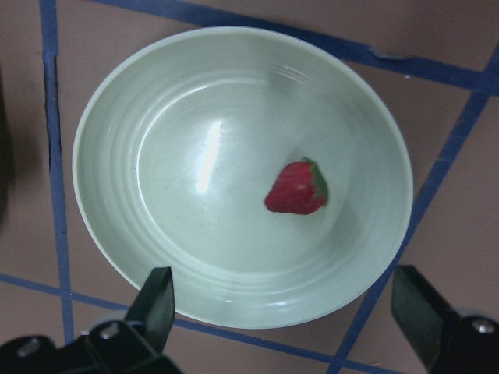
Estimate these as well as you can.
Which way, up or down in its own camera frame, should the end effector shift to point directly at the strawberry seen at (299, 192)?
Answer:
up
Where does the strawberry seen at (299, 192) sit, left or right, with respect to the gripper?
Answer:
right
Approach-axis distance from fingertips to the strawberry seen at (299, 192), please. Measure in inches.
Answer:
2.8
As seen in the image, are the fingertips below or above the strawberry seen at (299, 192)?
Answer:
below
